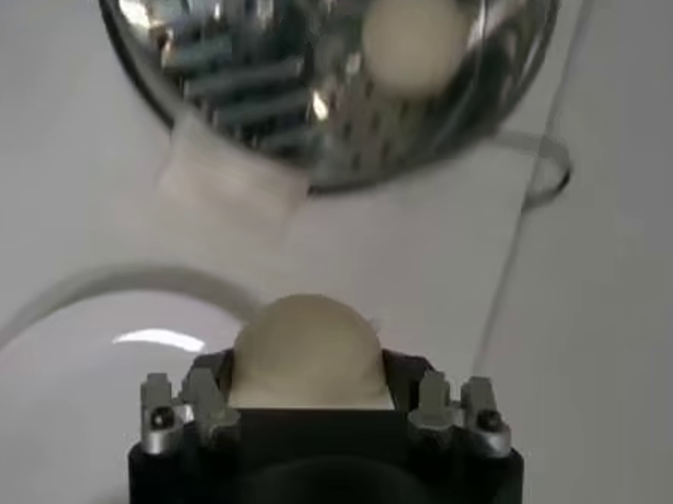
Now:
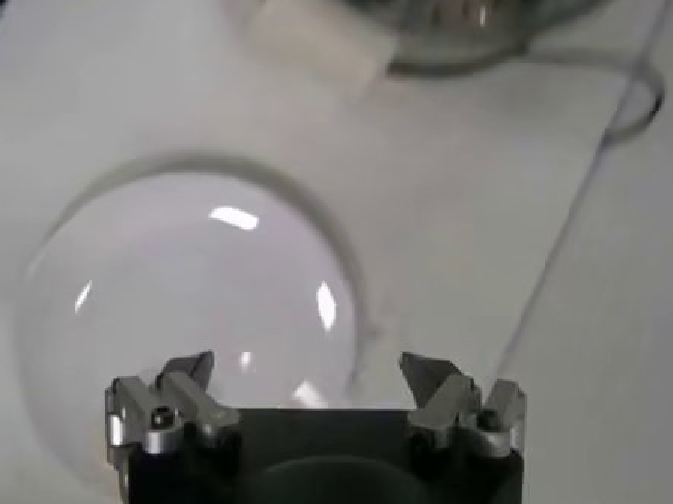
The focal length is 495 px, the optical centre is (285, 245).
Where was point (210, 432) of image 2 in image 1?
on the gripper
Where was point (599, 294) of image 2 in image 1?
hidden
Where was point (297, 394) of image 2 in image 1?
out of view
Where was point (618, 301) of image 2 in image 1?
hidden
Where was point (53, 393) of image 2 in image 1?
out of view
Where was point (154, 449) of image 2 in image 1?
on the gripper
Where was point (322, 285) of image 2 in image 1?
hidden
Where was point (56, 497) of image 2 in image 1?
out of view
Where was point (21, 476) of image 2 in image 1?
out of view
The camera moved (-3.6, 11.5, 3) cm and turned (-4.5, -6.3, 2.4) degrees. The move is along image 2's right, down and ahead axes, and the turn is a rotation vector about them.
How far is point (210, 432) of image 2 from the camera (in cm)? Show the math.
In image 1: it moves with the camera, so can't triangulate
Estimated depth ≈ 14.4 cm
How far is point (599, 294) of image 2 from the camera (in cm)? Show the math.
In image 1: hidden, so can't triangulate
Estimated depth ≈ 48.8 cm
